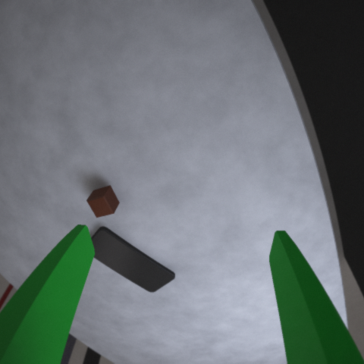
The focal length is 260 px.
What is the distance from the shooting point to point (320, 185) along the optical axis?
301 mm

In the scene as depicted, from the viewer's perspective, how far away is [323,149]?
116.5 cm

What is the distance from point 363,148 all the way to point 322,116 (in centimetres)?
34.8

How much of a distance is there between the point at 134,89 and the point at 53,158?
0.15 meters

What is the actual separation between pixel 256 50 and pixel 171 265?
0.32 metres

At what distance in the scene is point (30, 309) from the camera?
0.218 ft

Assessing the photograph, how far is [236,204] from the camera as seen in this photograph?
1.070 feet

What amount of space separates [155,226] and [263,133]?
0.19 metres

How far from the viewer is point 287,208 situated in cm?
32.2

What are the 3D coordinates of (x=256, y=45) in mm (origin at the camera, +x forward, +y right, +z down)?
(232, 73, -138)

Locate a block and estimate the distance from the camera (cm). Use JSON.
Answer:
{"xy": [103, 202], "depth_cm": 31.0}

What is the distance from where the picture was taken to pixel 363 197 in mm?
808

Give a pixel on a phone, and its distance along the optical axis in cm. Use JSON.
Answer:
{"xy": [129, 261], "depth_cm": 38.5}

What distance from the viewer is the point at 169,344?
53.5 cm

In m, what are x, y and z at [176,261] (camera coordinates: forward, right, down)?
(0.387, -0.010, 0.121)

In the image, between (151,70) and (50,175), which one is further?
(50,175)

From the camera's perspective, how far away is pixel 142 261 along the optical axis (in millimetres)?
382

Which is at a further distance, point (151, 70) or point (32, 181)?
point (32, 181)
